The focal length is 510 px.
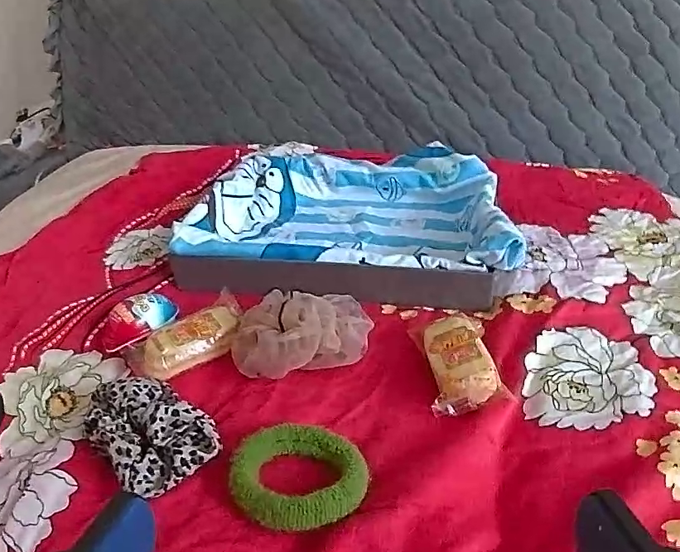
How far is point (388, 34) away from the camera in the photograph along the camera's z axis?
29.64 inches

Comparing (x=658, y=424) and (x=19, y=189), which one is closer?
(x=658, y=424)

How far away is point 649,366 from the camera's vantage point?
32.8 cm

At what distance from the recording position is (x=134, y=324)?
0.386 meters

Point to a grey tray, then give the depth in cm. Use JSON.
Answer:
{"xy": [333, 280], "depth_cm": 43.7}

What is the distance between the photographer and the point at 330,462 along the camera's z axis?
0.943ft

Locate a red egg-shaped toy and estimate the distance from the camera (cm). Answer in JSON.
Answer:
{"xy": [140, 319], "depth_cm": 38.9}

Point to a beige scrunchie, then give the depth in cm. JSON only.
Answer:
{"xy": [301, 333], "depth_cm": 33.9}

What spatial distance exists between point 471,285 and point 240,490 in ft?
0.820

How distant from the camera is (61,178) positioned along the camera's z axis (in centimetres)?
78.2

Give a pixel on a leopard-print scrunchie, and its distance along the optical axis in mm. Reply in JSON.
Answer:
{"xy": [149, 435], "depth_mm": 291}

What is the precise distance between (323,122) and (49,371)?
1.977 ft

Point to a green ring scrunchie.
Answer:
(299, 476)

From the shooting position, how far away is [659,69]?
671 millimetres

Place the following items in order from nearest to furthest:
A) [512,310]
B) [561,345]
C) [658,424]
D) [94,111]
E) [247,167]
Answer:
[658,424] → [561,345] → [512,310] → [247,167] → [94,111]

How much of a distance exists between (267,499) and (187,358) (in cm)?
15.6

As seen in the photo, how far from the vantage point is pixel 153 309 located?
0.400 meters

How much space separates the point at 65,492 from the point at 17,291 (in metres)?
0.282

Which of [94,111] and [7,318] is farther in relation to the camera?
[94,111]

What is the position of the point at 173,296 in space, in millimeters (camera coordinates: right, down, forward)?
(-158, 17, 466)

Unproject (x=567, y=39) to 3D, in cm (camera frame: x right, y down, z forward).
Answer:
(35.2, -39.2, 69.4)

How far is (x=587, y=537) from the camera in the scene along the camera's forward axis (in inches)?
3.52
